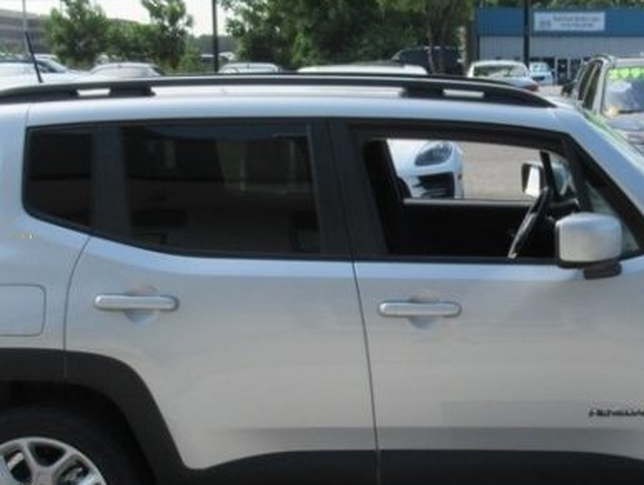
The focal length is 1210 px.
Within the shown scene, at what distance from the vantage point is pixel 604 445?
4.06 metres

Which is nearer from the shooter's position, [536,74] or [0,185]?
[0,185]

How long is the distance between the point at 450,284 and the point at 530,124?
0.67m

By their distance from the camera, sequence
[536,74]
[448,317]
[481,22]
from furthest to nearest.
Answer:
[481,22]
[536,74]
[448,317]

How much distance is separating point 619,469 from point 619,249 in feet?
2.50

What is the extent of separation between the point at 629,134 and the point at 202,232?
729cm

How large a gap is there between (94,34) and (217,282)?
59002mm

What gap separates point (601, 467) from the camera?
407 cm

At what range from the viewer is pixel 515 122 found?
4.27 metres

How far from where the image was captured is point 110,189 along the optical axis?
4.34 meters

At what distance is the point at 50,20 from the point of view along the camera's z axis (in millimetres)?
61924

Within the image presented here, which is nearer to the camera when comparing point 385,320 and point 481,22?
point 385,320

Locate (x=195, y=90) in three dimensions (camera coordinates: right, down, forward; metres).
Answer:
(-0.46, -0.56, 4.60)

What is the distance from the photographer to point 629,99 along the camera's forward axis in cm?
1194

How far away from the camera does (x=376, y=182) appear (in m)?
4.38

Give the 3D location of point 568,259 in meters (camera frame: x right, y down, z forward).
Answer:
(0.81, 0.05, 3.92)

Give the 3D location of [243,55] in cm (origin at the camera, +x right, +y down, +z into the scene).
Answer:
(-337, -821, 5409)

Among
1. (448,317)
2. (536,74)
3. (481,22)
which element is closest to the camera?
(448,317)

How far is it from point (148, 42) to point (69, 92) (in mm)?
47561

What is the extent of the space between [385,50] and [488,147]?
49982 mm

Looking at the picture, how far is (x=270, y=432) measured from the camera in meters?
4.18

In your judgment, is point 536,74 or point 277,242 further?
point 536,74

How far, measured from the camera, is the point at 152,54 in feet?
167
